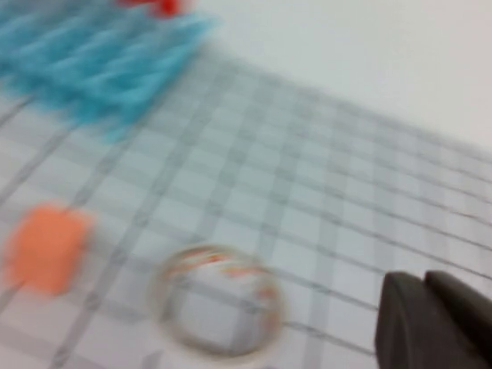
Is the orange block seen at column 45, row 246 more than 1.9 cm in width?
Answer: Yes
